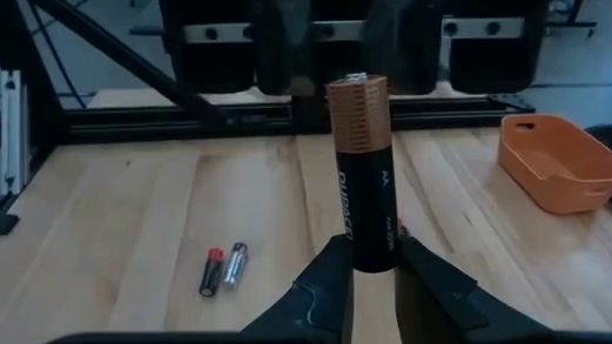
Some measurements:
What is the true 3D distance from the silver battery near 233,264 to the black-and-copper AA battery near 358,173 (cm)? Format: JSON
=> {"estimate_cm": 29.5}
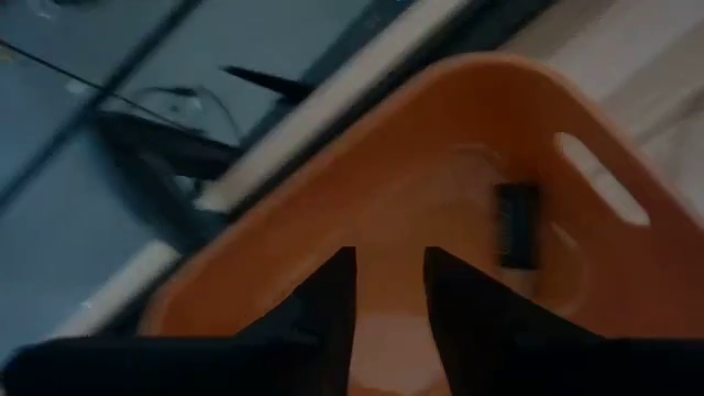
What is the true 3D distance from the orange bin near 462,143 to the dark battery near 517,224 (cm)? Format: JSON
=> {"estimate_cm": 3.8}
